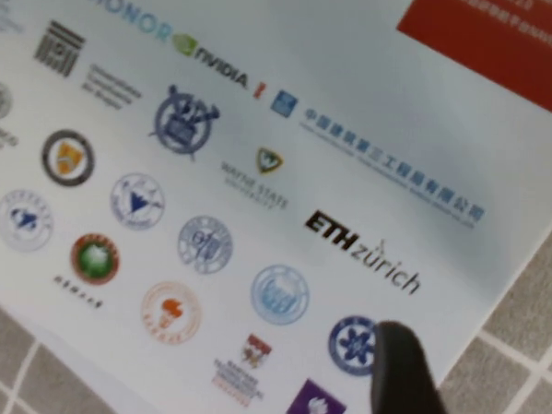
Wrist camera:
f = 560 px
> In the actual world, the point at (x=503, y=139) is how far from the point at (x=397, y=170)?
About 3.0 centimetres
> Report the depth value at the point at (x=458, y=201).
About 16.3 centimetres
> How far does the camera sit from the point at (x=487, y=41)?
About 15.7 centimetres
